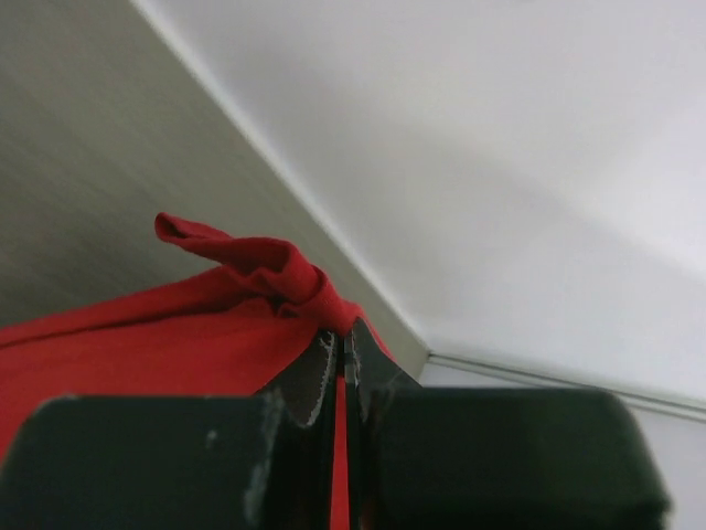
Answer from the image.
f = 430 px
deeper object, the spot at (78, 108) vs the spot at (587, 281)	spot at (587, 281)
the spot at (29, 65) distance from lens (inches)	16
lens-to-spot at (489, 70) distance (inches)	16
